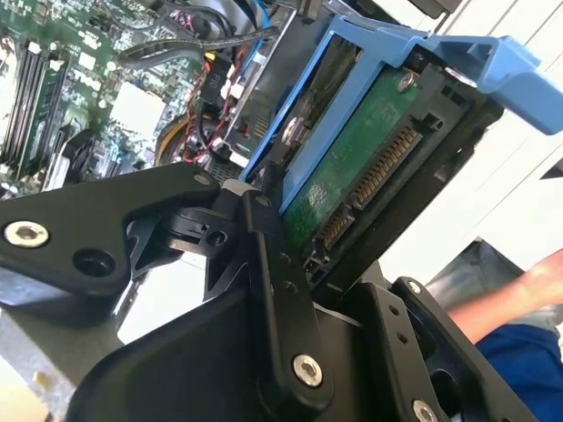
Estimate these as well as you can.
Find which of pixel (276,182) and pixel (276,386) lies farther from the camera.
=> Pixel (276,182)
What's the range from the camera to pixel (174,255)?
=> 112 millimeters
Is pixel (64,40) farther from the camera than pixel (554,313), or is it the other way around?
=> Pixel (554,313)
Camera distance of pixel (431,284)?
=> 762 millimeters
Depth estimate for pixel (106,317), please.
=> 69 millimeters
